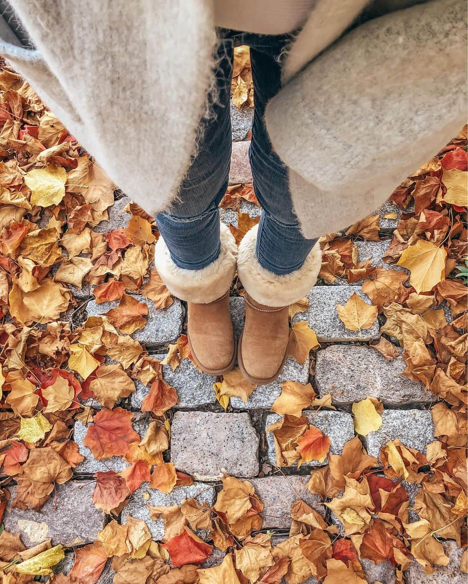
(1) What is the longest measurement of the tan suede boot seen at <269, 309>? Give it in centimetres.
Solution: Roughly 30.1 cm.
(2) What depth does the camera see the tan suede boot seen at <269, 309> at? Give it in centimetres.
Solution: Roughly 90.4 cm.
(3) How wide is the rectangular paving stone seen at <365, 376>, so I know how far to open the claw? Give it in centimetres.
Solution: Roughly 10.9 cm.
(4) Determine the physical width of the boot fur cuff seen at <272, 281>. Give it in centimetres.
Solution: Roughly 13.7 cm.
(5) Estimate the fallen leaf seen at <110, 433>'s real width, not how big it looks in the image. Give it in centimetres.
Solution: Roughly 11.1 cm.
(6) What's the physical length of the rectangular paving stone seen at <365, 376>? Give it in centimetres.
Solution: Roughly 25.0 cm.
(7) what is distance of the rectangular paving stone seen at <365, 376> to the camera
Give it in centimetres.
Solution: Roughly 98.9 cm.
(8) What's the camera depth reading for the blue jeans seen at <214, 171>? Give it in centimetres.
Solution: Roughly 61.0 cm.
